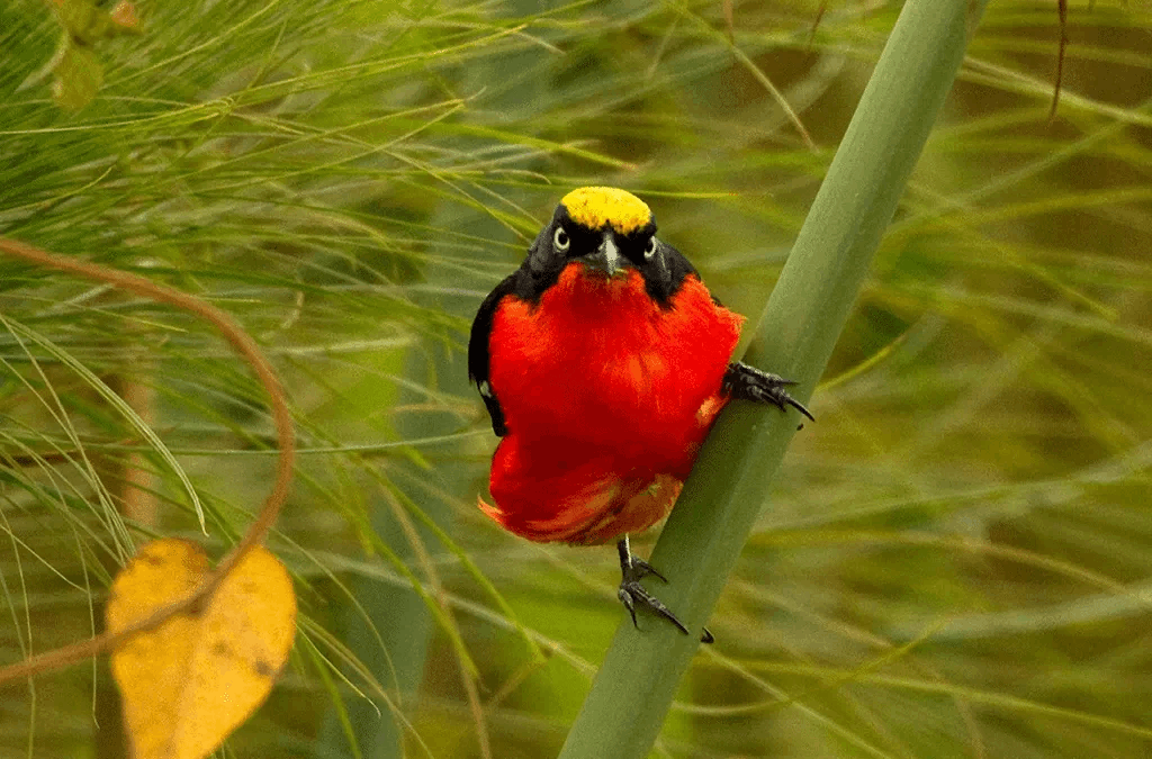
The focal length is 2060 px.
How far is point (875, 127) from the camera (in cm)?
44.5
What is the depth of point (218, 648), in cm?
38.9
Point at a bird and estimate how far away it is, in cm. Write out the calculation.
Position in the image: (603, 380)
Edge pixels: (613, 190), (633, 622)
Size in pixels = sqrt((633 - 613)^2 + (622 - 190)^2) = 432 px
Real size: about 12.0 cm
Distance = focal length * real size / size in pixels = 2060 * 12.0 / 432 = 57.2 cm
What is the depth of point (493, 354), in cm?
59.8
